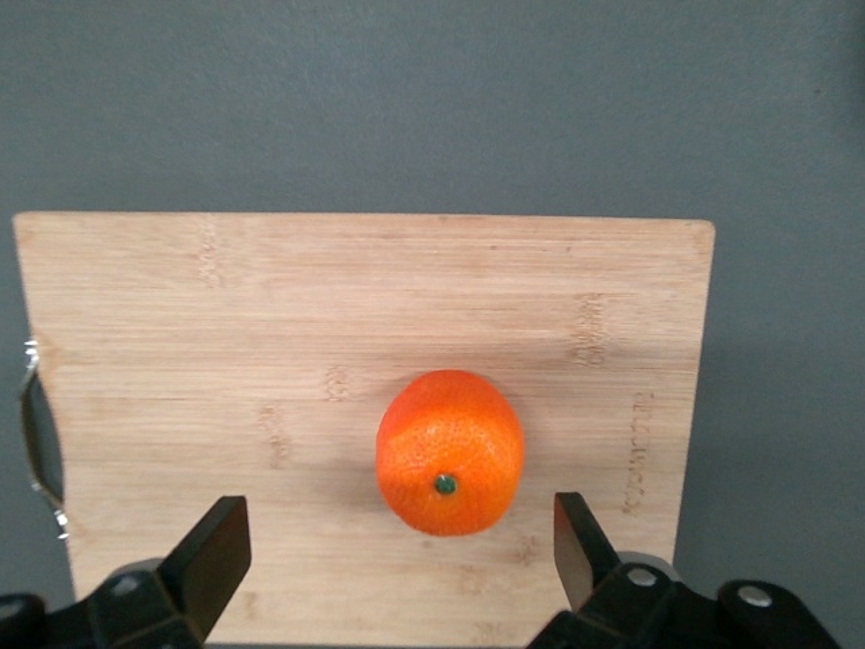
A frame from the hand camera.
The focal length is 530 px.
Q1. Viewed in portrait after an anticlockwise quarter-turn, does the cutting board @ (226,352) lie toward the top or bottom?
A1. Bottom.

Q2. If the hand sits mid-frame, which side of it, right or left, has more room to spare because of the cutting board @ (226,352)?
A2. Right.

